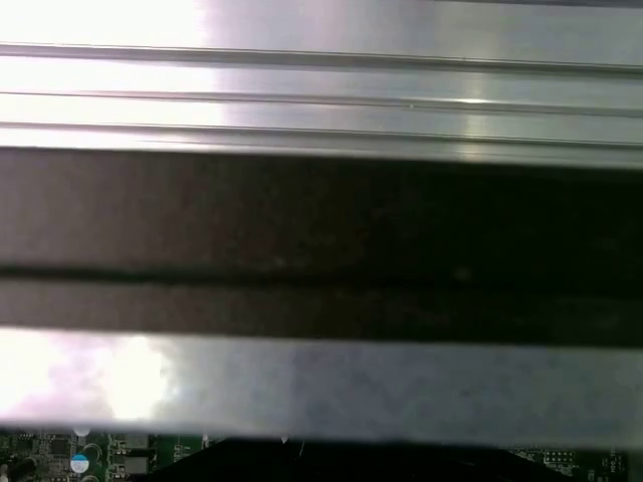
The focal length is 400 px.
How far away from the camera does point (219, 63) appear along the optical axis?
19.7 centimetres

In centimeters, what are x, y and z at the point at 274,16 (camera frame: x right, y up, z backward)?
(-2.2, 11.3, -19.4)

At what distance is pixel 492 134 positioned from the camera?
0.648 feet

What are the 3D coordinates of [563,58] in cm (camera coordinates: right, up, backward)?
(11.9, 9.2, -19.3)

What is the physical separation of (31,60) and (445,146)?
212 mm

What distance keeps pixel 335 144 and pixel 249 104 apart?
0.155 feet

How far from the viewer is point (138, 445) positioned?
0.167 meters

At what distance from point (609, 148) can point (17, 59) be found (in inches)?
11.77

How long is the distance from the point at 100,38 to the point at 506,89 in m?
0.202

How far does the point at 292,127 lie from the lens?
7.82 inches

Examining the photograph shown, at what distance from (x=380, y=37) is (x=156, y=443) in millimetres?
215

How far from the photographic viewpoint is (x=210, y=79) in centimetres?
19.8

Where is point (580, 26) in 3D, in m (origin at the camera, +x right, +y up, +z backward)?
(0.127, 0.108, -0.193)

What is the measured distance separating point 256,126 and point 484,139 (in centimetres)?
11.4

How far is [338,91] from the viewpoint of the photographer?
199mm

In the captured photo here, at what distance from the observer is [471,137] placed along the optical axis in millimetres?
197

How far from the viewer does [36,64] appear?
7.75 inches

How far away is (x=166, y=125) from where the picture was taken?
19.8 cm
